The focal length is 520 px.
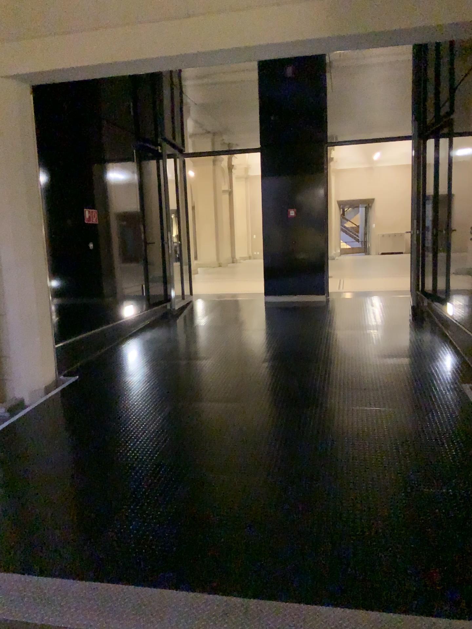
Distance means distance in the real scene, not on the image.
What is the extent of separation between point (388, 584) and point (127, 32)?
430 cm

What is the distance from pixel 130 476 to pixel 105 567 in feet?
2.64

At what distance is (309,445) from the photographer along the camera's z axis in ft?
11.4

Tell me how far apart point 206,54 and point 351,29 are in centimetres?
115

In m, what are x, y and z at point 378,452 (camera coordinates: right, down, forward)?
(0.91, 0.91, 3.30)

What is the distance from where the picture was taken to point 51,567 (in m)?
2.41

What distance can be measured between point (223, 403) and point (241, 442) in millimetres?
686

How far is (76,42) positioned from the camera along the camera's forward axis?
4.29 m

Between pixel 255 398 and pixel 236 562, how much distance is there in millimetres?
2026

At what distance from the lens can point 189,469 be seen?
3.22 metres

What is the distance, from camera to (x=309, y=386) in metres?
4.51

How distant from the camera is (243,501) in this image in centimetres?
285

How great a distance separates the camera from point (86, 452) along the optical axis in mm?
3523

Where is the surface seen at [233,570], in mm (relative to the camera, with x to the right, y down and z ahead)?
(-6, 1152, 2295)

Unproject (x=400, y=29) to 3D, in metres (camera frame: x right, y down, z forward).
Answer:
(1.23, -2.07, 3.90)

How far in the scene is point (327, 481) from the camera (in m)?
2.99

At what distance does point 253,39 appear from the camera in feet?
13.5
